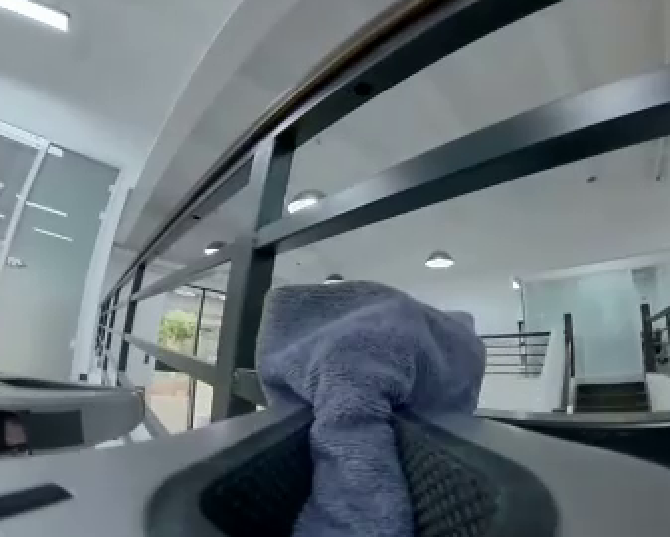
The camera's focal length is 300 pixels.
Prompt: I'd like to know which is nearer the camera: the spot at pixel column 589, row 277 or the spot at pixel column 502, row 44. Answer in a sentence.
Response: Checking the spot at pixel column 589, row 277 against the spot at pixel column 502, row 44, the one with less depth is the spot at pixel column 502, row 44.

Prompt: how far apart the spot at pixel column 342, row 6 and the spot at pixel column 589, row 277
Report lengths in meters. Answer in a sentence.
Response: The segment joining the spot at pixel column 342, row 6 and the spot at pixel column 589, row 277 has a length of 7.50 m.

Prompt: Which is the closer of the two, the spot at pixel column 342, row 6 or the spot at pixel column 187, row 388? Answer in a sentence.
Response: Of the spot at pixel column 187, row 388 and the spot at pixel column 342, row 6, the one nearer the lens is the spot at pixel column 342, row 6.

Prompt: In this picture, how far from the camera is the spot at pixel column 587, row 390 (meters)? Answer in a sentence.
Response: The range from the camera to the spot at pixel column 587, row 390 is 4.03 m.

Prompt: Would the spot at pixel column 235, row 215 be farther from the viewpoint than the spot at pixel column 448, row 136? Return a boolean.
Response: True

